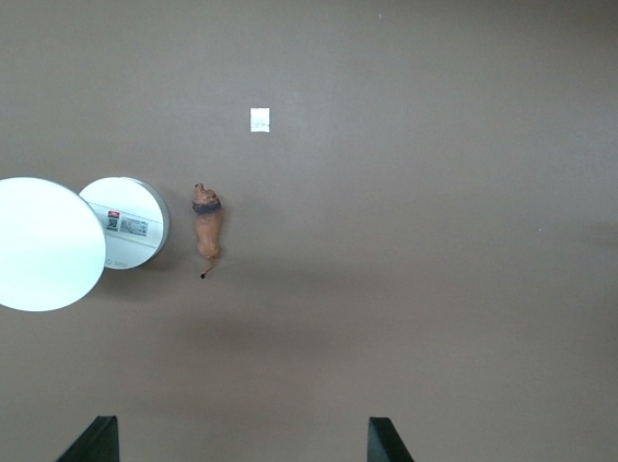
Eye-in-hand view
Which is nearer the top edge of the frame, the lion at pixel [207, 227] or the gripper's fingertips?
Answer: The lion at pixel [207, 227] is closer to the top edge than the gripper's fingertips.
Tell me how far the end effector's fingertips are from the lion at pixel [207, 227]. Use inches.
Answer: The lion at pixel [207, 227] is 14.9 in away.
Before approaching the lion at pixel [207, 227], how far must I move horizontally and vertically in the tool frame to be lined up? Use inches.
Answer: Go 2.7 in to the left and 3.1 in up.
